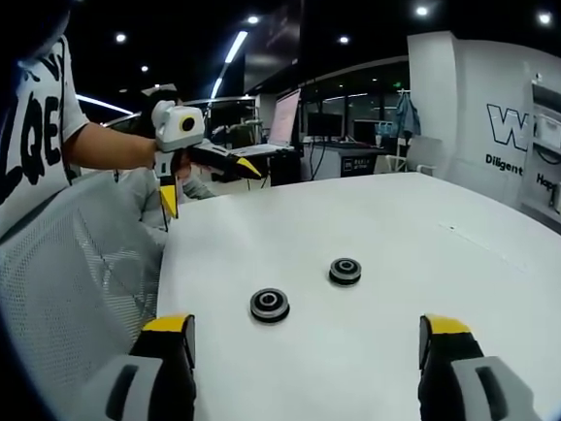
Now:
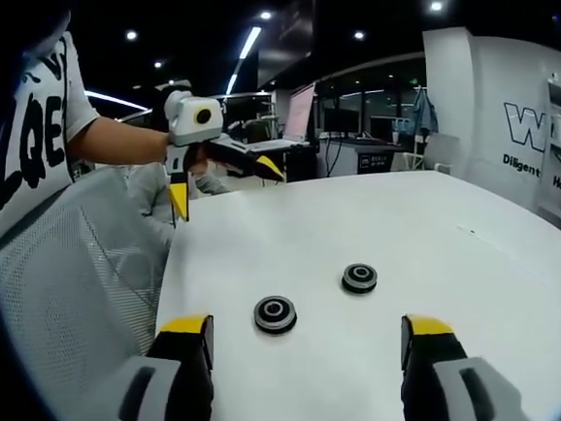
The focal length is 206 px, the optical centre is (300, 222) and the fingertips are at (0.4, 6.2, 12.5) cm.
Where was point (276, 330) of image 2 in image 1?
[270, 319]
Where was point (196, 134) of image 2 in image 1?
[181, 140]
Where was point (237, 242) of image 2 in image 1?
[224, 243]
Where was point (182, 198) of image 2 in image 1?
[172, 199]
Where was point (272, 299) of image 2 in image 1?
[266, 291]
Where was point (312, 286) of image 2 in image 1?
[301, 279]
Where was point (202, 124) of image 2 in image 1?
[186, 131]
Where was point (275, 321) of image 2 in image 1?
[269, 310]
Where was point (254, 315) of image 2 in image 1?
[250, 305]
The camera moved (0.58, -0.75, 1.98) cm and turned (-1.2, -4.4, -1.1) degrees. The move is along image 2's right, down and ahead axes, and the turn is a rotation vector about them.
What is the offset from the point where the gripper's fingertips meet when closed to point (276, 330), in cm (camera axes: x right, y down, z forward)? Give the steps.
Same point in image 1: (270, 319)
Lens distortion: too large to triangulate
Depth ~ 17.4 cm
Right of the camera ~ -2.3 cm
Down from the camera ~ 10.2 cm
Offset = (right, down, depth) - fingertips = (-2.3, 10.2, 17.4) - (0.4, 6.2, 12.5) = (-2.7, 4.0, 4.9) cm
Between the fingers? no
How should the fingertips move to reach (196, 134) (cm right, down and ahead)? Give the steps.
Same point in image 1: (181, 140)
Lens distortion: too large to triangulate
Depth ~ 24.2 cm
Right of the camera ~ -14.5 cm
Down from the camera ~ -12.3 cm
Offset = (right, down, depth) - fingertips = (-14.5, -12.3, 24.2) - (0.4, 6.2, 12.5) = (-14.9, -18.5, 11.7) cm
Between the fingers? no
